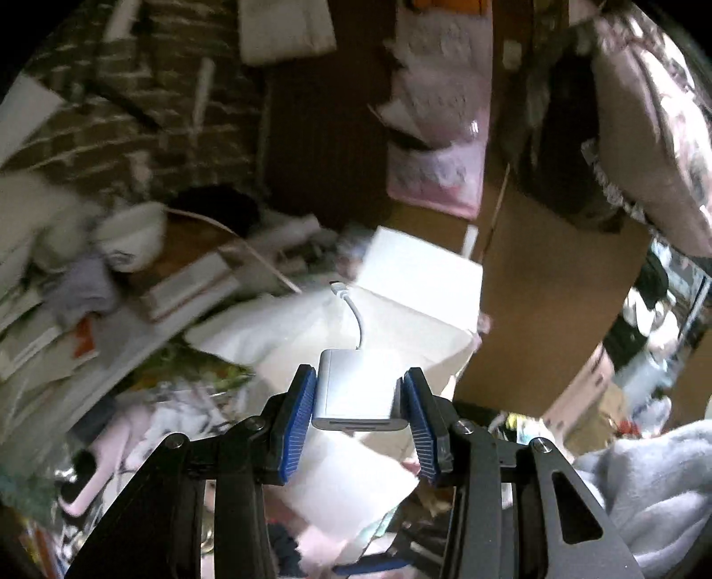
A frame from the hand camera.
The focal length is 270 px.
### Depth ordering question: the spot at pixel (445, 474) in front of the spot at pixel (398, 247) relative to the camera? Return a boolean.
true

### ok so the spot at pixel (434, 234) and the spot at pixel (341, 322), which one is further away from the camera in this shot
The spot at pixel (434, 234) is the farther one.

### Distance of the spot at pixel (499, 233) from camera < 60 cm? Return a boolean.
true

### What is the Euclidean distance between the spot at pixel (445, 474) and the spot at pixel (313, 491), in cm?
It comes to 13.4 cm.

### Please determine how far apart the spot at pixel (418, 128) and the spot at pixel (434, 234) are. Report lengths in cm.
Somewhere around 22.0 cm.

### Compute the norm of the vector from the spot at pixel (398, 247) to the spot at pixel (499, 233). Report lengths in cm.
31.0 cm

### Is distance camera to the spot at pixel (418, 128) smaller than 80 cm? Return a boolean.
true

### Camera-to-spot at pixel (313, 491) range, in cm?
I'd estimate 15.6 cm.

